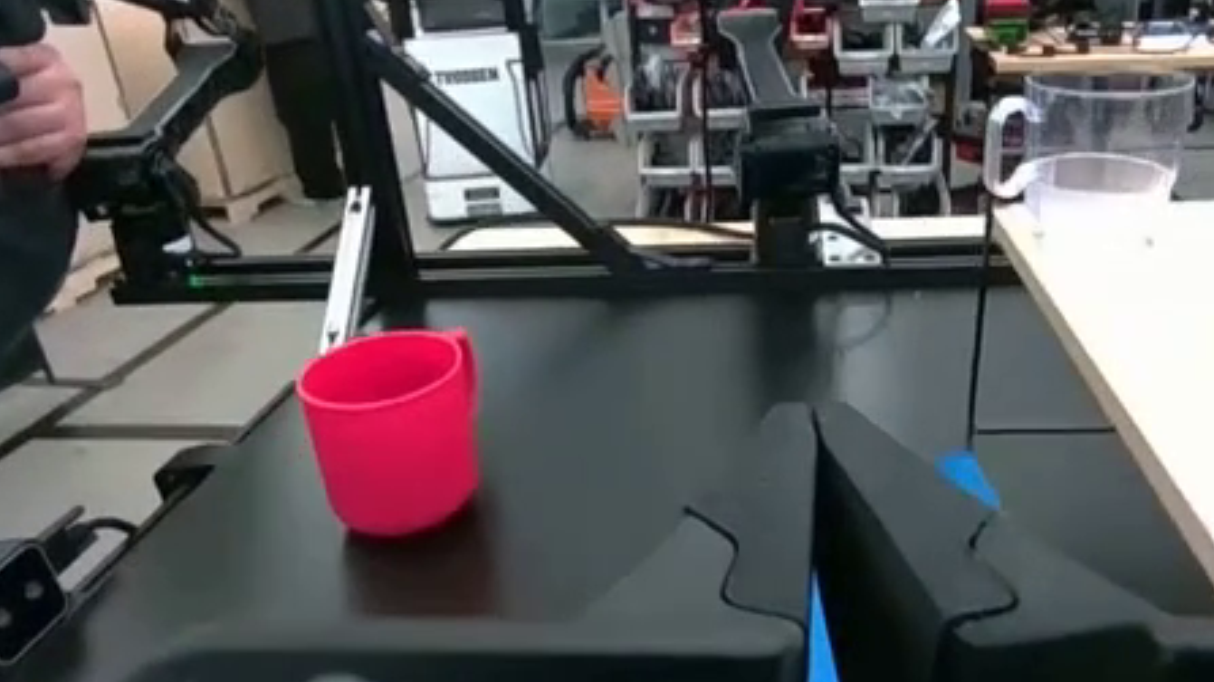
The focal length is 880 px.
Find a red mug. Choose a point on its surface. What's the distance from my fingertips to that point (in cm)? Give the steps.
Where the fingertips would meet: pixel (807, 437), depth ~ 10.9 cm
Red mug: pixel (411, 446), depth ~ 45.6 cm
Forward = object depth - fingertip depth = 45.6 - 10.9 = 34.7 cm
Right of the fingertips ~ -17.2 cm
Down from the fingertips ~ 6.4 cm
Straight-line distance = sqrt(forward**2 + right**2 + down**2) = sqrt(34.7**2 + (-17.2)**2 + 6.4**2) = 39.3 cm
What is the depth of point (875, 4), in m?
2.160
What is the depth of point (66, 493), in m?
2.004
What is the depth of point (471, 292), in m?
0.794
